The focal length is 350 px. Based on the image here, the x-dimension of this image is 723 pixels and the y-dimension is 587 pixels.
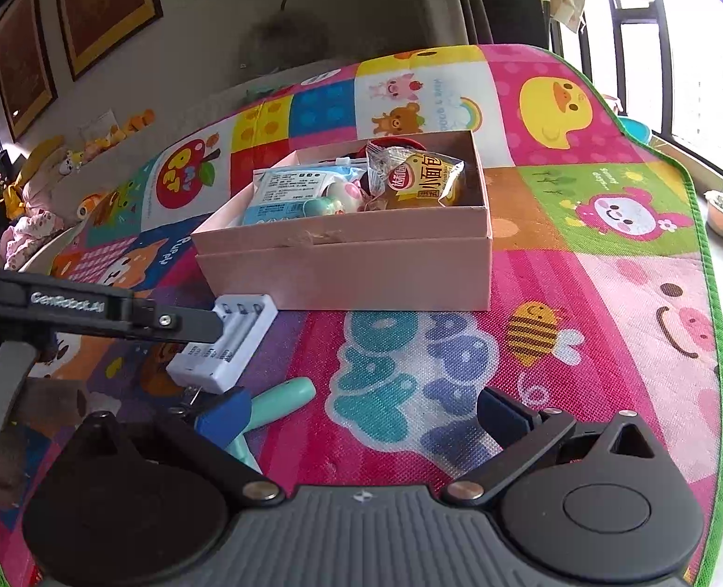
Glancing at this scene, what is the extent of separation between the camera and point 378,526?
1.82 inches

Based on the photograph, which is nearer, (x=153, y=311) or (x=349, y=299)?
(x=153, y=311)

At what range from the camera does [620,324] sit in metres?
0.166

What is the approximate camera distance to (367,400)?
6.57 inches

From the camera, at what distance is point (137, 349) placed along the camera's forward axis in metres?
0.242

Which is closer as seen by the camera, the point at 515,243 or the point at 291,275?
the point at 291,275

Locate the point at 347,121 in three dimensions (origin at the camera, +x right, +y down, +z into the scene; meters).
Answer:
(-0.020, -0.235, 0.433)

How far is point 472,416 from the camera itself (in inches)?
5.74

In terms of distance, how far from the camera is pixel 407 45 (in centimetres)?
92.3

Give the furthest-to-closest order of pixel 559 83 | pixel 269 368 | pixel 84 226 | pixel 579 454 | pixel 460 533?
pixel 84 226, pixel 559 83, pixel 269 368, pixel 579 454, pixel 460 533

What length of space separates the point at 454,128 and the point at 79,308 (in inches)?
17.38

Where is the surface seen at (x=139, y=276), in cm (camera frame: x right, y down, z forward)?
(-26.9, -2.4, 36.0)

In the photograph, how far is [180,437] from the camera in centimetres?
7.1

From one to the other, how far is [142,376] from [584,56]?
12.629 ft

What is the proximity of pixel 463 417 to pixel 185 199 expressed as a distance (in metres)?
0.519

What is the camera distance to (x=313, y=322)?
224 mm

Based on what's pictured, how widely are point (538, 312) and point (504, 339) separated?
0.032 meters

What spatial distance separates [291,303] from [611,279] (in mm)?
228

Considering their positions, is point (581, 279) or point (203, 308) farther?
point (203, 308)

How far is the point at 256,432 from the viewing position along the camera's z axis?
16.3 cm

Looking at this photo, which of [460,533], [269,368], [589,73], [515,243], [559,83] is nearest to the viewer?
[460,533]

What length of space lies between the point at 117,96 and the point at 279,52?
922 mm

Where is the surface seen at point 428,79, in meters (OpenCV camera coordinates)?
(0.092, -0.299, 0.411)
